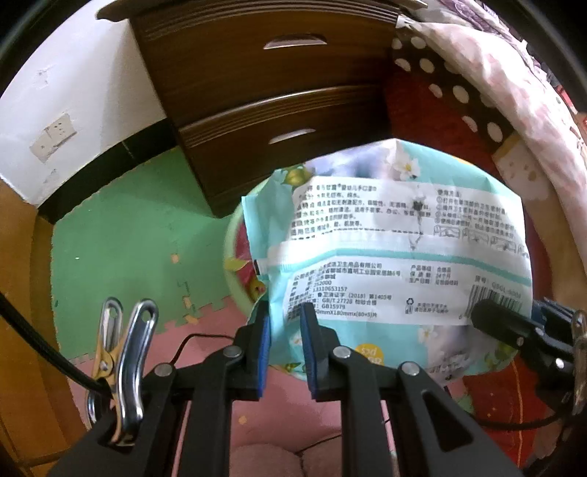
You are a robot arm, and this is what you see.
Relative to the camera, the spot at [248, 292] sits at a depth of 22.4 centimeters.
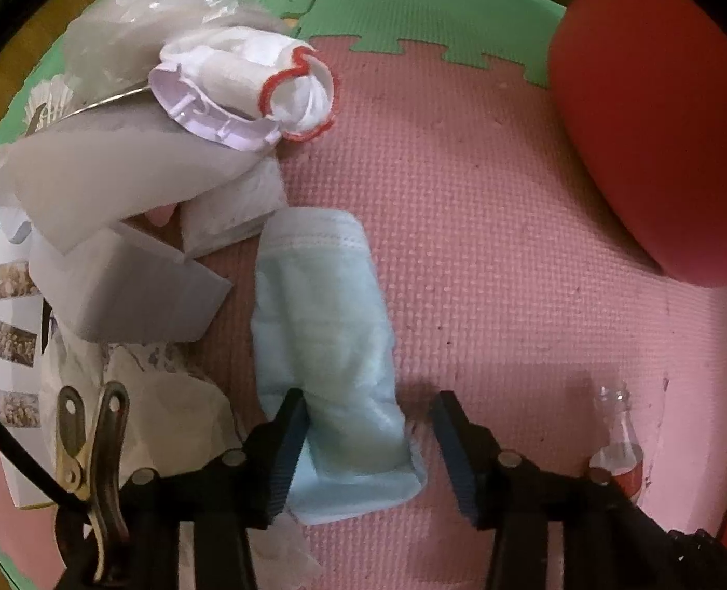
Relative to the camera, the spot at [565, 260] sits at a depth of 14.0 centimeters.
